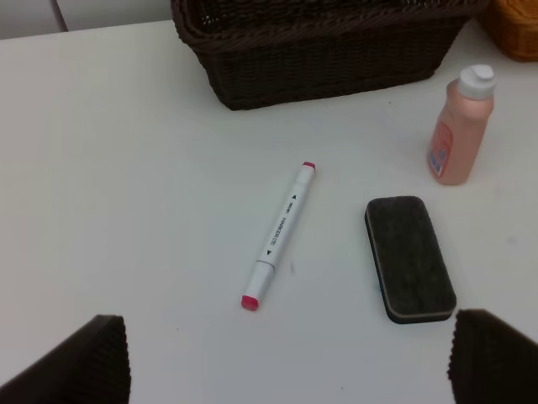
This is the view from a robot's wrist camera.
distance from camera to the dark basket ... 49.2 centimetres.
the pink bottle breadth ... 4.0 centimetres.
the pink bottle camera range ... 43.1 centimetres.
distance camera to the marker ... 45.1 centimetres.
